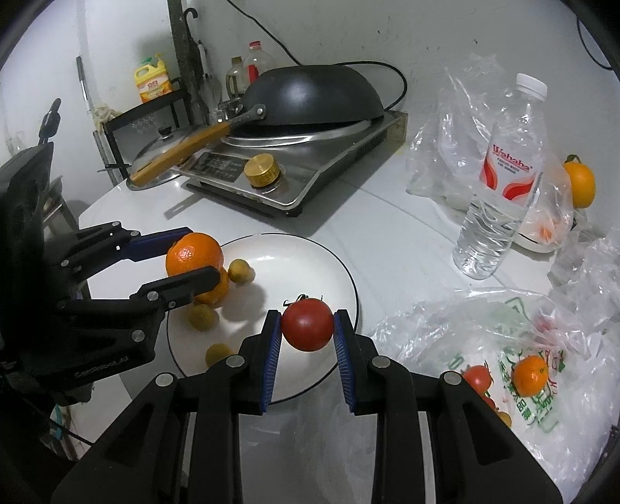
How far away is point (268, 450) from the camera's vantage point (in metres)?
0.14

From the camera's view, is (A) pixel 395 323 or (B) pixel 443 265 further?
(B) pixel 443 265

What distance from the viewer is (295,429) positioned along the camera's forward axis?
14.9 centimetres

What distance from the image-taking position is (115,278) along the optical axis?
0.913ft

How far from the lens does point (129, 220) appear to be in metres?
0.39

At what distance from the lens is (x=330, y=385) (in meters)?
0.17

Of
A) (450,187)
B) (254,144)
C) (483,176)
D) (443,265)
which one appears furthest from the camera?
(254,144)

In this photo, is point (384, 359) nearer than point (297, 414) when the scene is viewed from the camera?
Yes

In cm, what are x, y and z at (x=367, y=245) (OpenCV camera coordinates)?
(7.3, -0.9, 28.1)

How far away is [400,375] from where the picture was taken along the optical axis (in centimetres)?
6.8

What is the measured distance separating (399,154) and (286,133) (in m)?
0.27

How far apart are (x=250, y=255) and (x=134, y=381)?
0.20 meters

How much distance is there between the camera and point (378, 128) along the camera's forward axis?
35.8 cm

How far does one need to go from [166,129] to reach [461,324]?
74.0 centimetres

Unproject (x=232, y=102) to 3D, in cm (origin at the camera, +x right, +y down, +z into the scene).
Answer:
(-22.1, -44.7, 58.2)

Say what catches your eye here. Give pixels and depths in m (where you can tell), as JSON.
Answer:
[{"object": "crumpled clear plastic bag", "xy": [446, 333]}, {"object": "white table", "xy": [388, 217], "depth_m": 0.315}, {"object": "steel cooktop", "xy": [310, 171], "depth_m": 0.265}, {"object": "red tomato", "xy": [308, 325], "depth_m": 0.111}, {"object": "black wok", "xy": [310, 97], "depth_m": 0.329}, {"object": "plate", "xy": [341, 271], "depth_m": 0.219}]

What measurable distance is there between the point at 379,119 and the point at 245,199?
29.5 cm

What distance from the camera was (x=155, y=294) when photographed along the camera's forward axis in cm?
11.2
